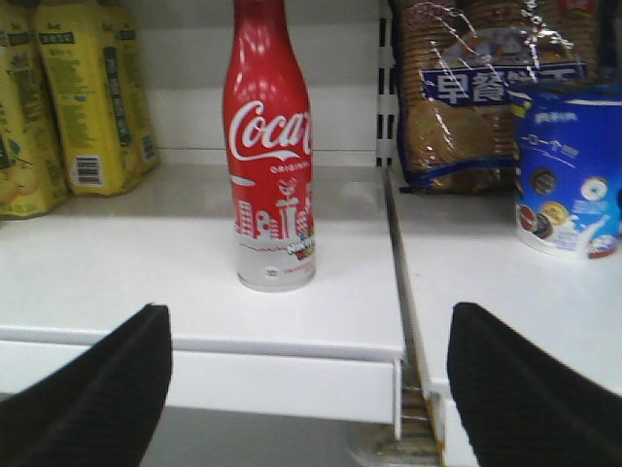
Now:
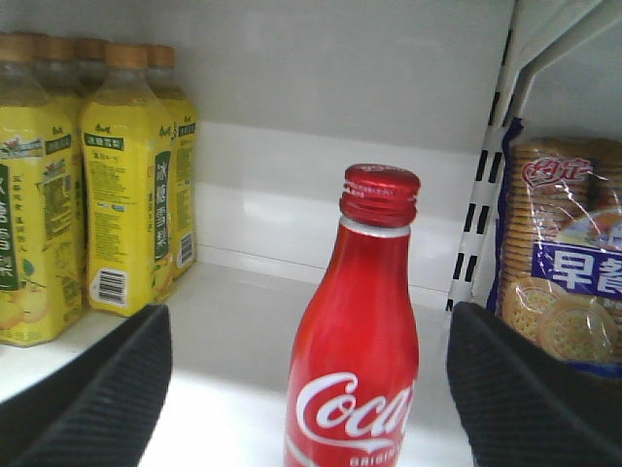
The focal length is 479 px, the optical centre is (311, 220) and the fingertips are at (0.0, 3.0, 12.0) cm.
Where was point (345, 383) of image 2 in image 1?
[255, 108]
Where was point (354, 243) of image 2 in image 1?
[243, 9]
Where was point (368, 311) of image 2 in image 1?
[262, 56]
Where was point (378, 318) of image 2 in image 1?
[270, 60]
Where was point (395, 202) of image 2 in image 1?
out of view
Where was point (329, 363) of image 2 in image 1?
[243, 98]
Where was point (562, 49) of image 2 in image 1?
out of view
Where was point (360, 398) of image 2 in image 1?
[267, 118]
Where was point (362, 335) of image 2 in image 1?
[260, 72]
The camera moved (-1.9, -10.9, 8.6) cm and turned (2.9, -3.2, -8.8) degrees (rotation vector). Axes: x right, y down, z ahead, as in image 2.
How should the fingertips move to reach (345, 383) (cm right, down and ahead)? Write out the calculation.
In image 1: (255, 108)
Lens distortion: small
With the camera's turn undone = (255, 108) rotated by (-2.9, 3.2, 8.8) degrees = (298, 129)
Parallax in y = 129 − 383 = -254 px
Pixels from centre = 129 − 220 = -91 px
Depth = (focal length × move down − pixels from centre × move ahead) / parallax = (479 × (-10.9) − (-91) × 8.6) / (-254) = (-5221.1 − (-782.6)) / (-254) = -4438.5 / (-254) = 17.5 cm
Right of the camera = (x − centre x) × depth / focal length = (345 − 311) × 17.5 / 479 = 1.2 cm
Down from the camera = (y − centre y) × depth / focal length = (383 − 220) × 17.5 / 479 = 6.0 cm
Offset = (right, down, depth) − fingertips = (1.2, 6.0, 17.5) − (0.0, 3.0, 12.0) = (1.2, 3.0, 5.5) cm
Would closing now pinch that exact spot? no
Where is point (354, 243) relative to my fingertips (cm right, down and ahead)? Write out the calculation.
In image 1: (243, 9)
Lens distortion: small
With the camera's turn undone = (243, 9) rotated by (-2.9, 3.2, 8.8) degrees = (301, 32)
Parallax in y = 32 − 243 = -211 px
Pixels from centre = 32 − 220 = -188 px
Depth = (focal length × move down − pixels from centre × move ahead) / parallax = (479 × (-10.9) − (-188) × 8.6) / (-211) = (-5221.1 − (-1616.8)) / (-211) = -3604.3 / (-211) = 17.1 cm
Right of the camera = (x − centre x) × depth / focal length = (354 − 311) × 17.1 / 479 = 1.5 cm
Down from the camera = (y − centre y) × depth / focal length = (243 − 220) × 17.1 / 479 = 0.8 cm
Offset = (right, down, depth) − fingertips = (1.5, 0.8, 17.1) − (0.0, 3.0, 12.0) = (1.5, -2.2, 5.1) cm
Would closing now pinch that exact spot? no
